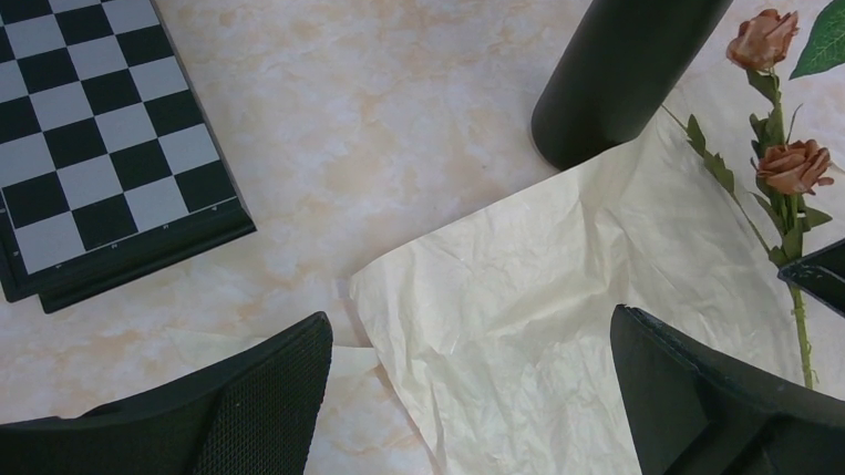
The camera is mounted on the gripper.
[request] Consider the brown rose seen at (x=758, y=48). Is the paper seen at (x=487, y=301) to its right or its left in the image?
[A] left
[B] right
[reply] A
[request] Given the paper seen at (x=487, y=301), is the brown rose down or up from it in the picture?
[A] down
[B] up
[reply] B
